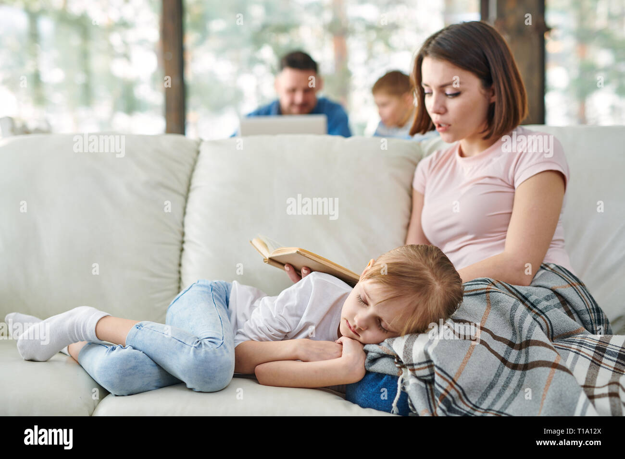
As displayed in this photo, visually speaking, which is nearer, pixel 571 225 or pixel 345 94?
pixel 571 225

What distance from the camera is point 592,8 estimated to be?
11.1 ft

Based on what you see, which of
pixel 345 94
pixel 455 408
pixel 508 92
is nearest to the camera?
pixel 455 408

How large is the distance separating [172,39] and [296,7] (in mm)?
952

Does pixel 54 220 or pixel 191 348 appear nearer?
pixel 191 348

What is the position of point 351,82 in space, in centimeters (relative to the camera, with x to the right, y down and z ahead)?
(29, -110, 383)

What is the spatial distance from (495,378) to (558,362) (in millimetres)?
124

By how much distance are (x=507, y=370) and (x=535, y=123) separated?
102 inches

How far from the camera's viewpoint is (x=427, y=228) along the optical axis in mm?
1523

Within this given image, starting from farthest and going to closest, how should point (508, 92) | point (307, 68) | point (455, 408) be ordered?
point (307, 68) > point (508, 92) > point (455, 408)

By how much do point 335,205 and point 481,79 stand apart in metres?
0.55

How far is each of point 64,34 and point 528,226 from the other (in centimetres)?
374

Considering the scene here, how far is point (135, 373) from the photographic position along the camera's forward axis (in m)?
1.06

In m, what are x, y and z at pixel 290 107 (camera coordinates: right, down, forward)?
(-0.13, -0.72, 3.02)

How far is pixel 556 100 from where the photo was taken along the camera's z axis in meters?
3.48

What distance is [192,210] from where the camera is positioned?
166 cm

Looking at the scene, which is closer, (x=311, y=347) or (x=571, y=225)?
(x=311, y=347)

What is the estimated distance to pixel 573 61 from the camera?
345 cm

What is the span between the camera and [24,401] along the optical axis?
1036mm

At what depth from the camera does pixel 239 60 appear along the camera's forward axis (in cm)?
385

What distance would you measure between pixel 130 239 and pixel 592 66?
128 inches

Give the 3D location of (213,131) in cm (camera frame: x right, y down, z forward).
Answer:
(-75, -74, 389)

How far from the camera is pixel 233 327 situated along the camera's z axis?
1302mm
